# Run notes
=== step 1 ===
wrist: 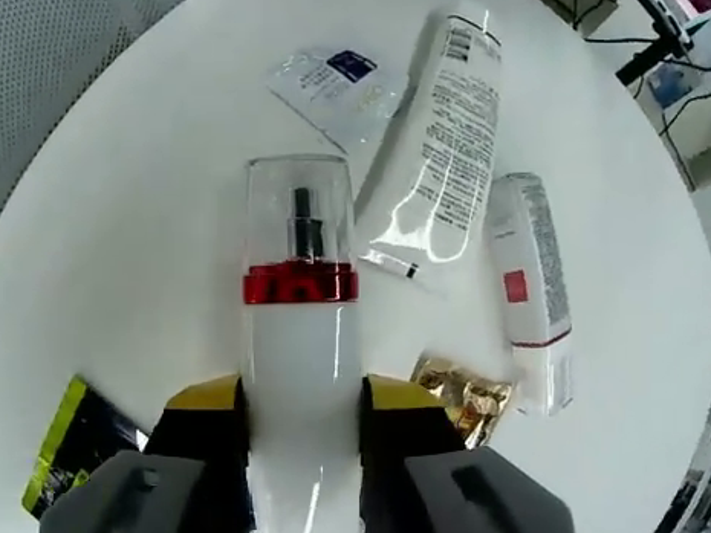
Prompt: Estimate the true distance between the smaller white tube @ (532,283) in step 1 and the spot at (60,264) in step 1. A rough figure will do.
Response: 222 millimetres.

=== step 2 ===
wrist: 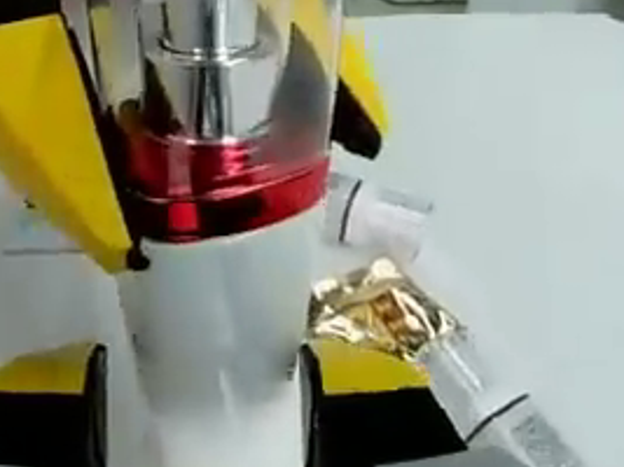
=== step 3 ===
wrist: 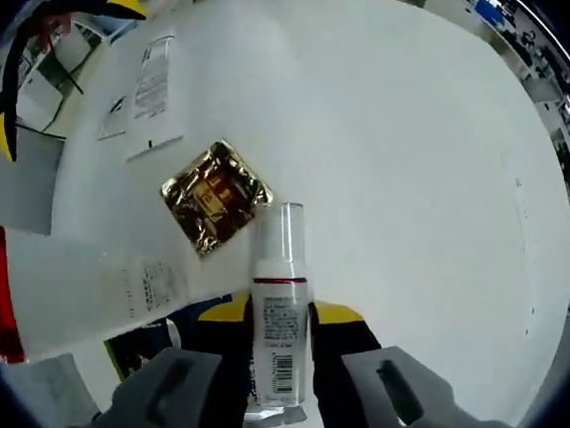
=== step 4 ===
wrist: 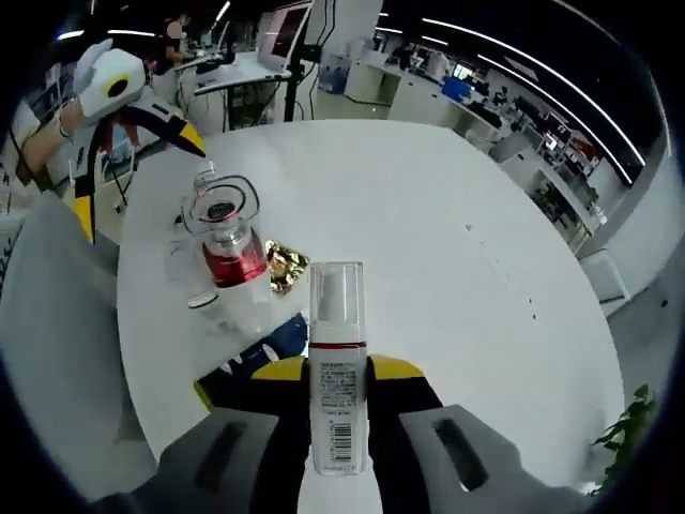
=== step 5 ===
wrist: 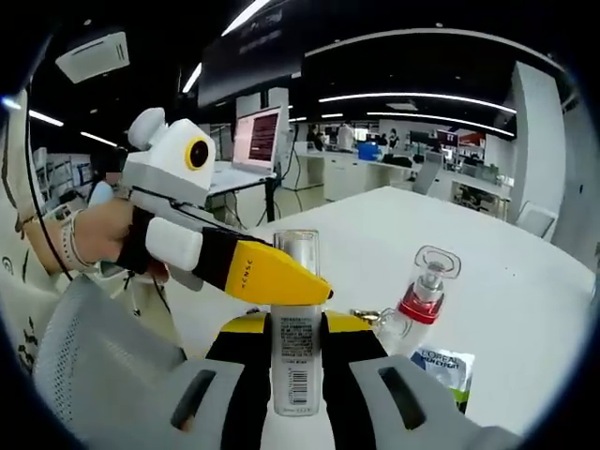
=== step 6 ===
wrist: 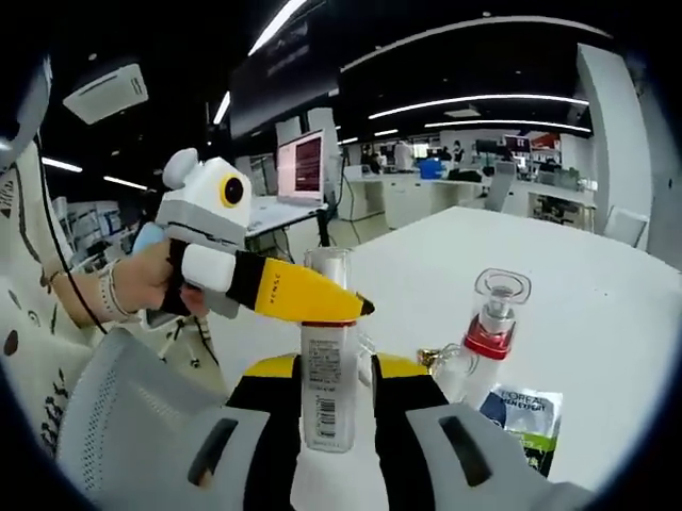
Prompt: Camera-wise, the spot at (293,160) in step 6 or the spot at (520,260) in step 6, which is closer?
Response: The spot at (520,260) in step 6.

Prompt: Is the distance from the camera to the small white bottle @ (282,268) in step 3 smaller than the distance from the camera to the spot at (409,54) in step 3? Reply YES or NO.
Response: YES.

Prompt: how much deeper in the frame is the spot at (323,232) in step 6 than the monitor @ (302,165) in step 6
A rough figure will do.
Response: 170 millimetres.

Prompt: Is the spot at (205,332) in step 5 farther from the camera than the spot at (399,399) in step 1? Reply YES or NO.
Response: YES.

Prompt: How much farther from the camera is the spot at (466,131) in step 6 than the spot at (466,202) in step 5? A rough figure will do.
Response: 1453 millimetres.

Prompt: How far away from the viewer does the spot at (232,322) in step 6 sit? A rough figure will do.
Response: 398 millimetres.

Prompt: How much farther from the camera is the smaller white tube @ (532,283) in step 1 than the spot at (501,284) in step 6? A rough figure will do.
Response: 21 millimetres.

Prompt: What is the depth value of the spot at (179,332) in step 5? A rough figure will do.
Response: 232 millimetres.

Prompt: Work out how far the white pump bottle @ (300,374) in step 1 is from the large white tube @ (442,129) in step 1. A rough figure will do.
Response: 120 millimetres.

